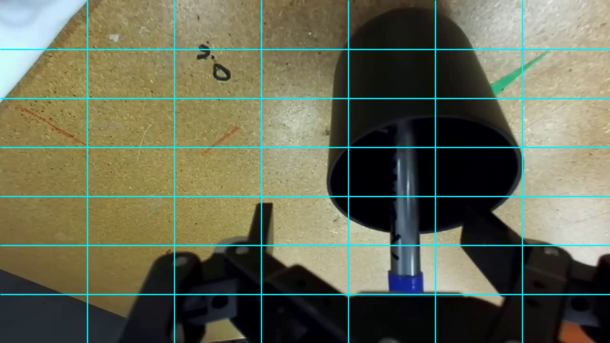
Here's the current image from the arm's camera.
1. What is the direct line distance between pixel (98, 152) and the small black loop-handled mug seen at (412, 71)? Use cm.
31 cm
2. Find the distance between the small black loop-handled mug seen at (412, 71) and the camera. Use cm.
15 cm
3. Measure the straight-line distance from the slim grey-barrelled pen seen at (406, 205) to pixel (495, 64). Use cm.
13 cm
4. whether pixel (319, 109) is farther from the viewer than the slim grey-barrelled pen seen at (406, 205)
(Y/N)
Y
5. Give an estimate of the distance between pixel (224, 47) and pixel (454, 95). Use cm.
16 cm
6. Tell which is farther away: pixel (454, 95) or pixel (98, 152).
pixel (98, 152)
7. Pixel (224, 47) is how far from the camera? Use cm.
24 cm
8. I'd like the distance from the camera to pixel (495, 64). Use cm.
23 cm
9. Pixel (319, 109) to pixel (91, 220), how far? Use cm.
34 cm
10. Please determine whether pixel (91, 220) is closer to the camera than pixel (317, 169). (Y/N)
N
